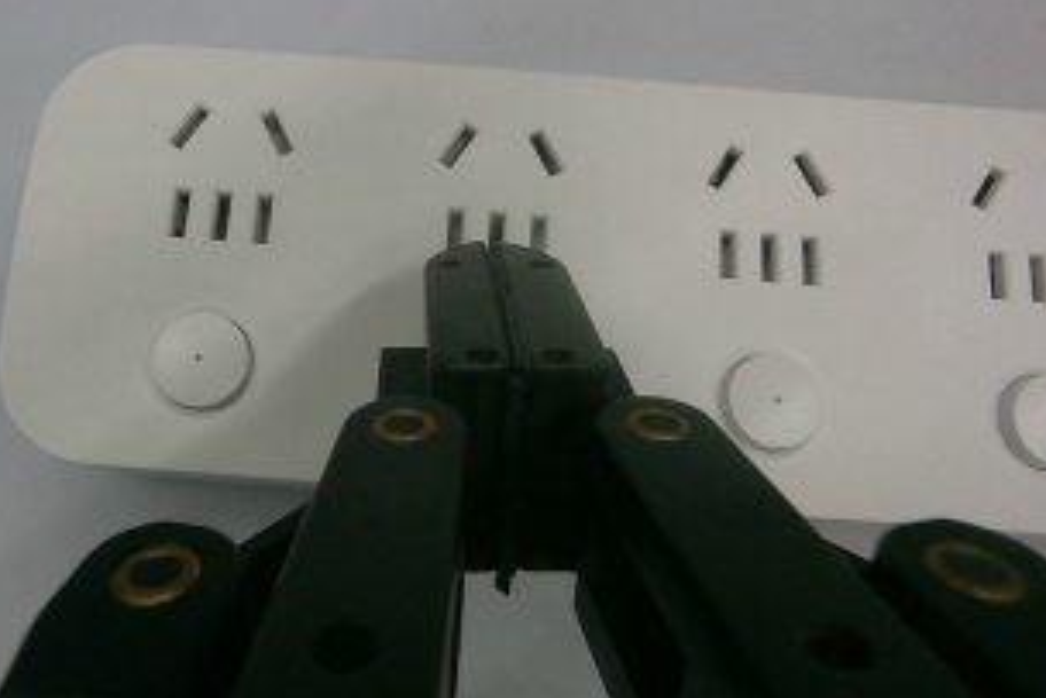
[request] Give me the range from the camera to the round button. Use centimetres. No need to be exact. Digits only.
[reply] 11
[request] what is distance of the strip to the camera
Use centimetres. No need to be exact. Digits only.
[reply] 12
